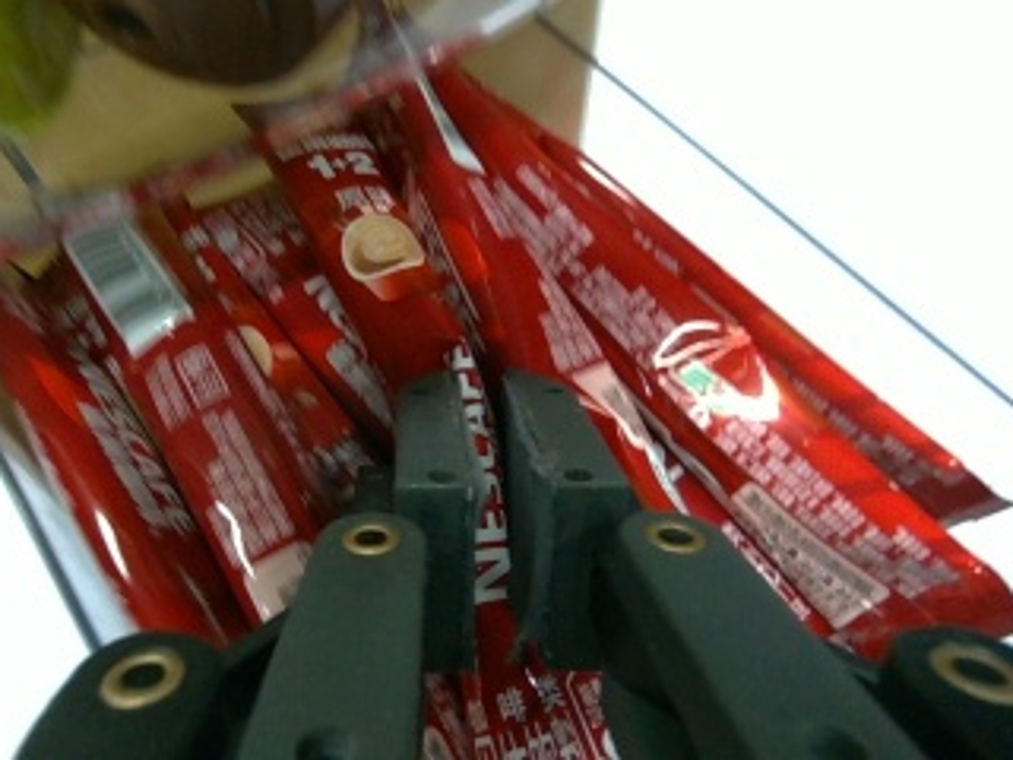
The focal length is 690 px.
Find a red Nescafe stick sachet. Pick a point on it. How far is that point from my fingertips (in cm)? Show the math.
Where the fingertips would meet: at (482, 426), depth ≈ 11.4 cm
Red Nescafe stick sachet: at (96, 451), depth ≈ 8.3 cm
Forward = object depth - fingertip depth = 8.3 - 11.4 = -3.1 cm
Right of the fingertips ≈ -4.9 cm
Down from the fingertips ≈ 0.1 cm
Distance = sqrt(forward^2 + right^2 + down^2) = sqrt((-3.1)^2 + (-4.9)^2 + 0.1^2) = 5.8 cm
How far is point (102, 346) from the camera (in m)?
0.099
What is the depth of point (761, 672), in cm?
5.1
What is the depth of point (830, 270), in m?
0.204
